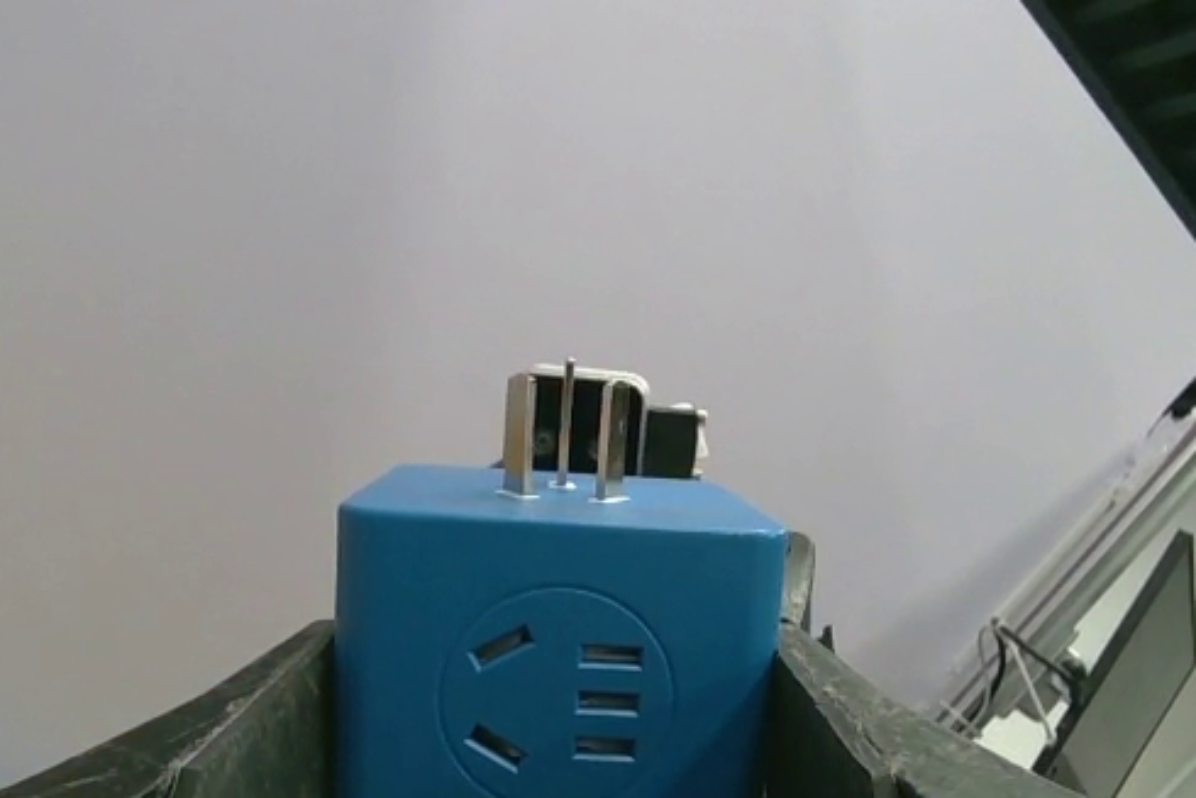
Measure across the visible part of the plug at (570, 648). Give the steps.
Actual size ~ 5.9 cm
Edges: (334, 639), (773, 656)
Apparent size = sqrt((773 - 334)**2 + (656 - 639)**2) = 439 px
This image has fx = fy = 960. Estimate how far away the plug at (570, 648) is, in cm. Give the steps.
Distance = focal length * actual size / apparent size = 960 * 5.9 / 439 = 12.9 cm
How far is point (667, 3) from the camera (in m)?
0.664
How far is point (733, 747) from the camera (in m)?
0.131
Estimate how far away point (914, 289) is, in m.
0.744
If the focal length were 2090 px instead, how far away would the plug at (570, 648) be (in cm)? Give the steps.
Distance = focal length * actual size / apparent size = 2090 * 5.9 / 439 = 28.1 cm
